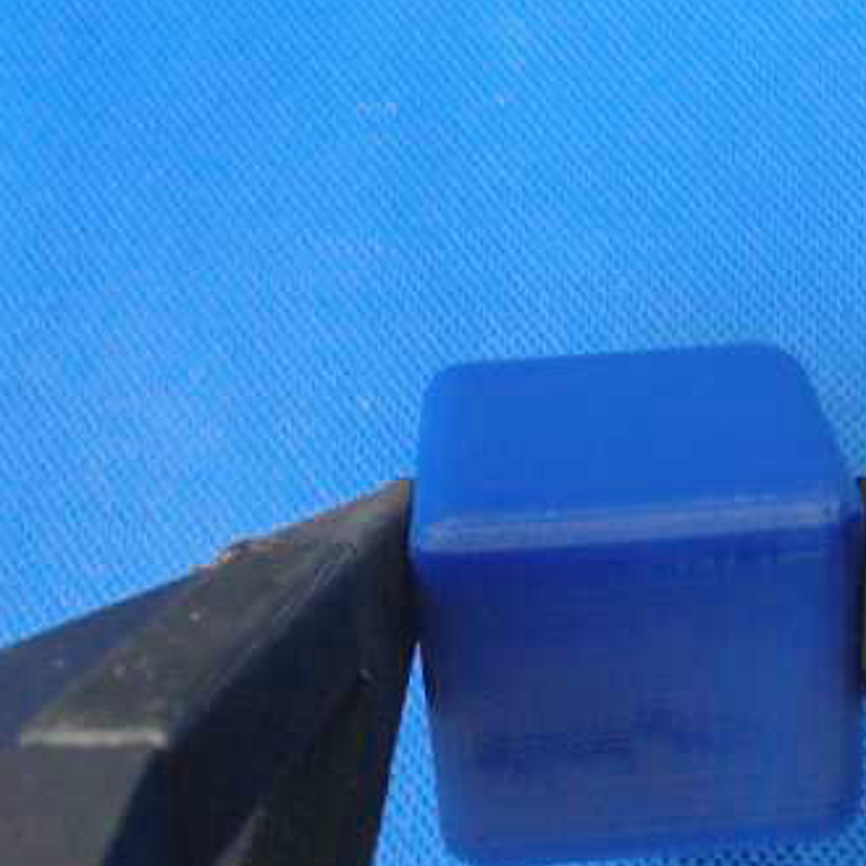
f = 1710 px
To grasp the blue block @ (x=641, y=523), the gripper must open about 3.5 cm.
